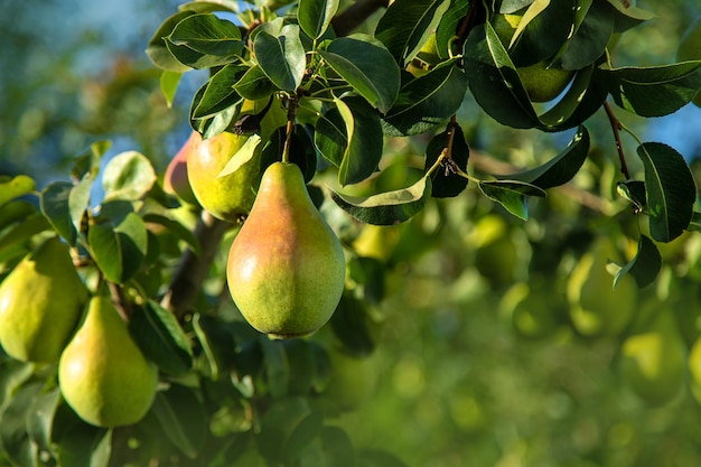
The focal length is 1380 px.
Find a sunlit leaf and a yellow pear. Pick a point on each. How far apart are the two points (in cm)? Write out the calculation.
Sunlit leaf: pixel (386, 204), depth ≈ 79.9 cm
Yellow pear: pixel (284, 259), depth ≈ 79.9 cm
Offset across the image ≈ 6.7 cm
Depth offset = 79.9 - 79.9 = 0.0 cm
Straight-line distance = sqrt(offset across the image^2 + depth offset^2) = sqrt(6.7^2 + 0.0^2) = 6.7 cm
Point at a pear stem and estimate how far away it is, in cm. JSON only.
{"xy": [289, 127], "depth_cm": 84.6}
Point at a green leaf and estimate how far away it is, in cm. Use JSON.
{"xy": [667, 190], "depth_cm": 83.8}
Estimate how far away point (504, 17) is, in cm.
84.0
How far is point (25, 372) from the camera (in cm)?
113.8
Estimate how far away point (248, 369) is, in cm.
114.4
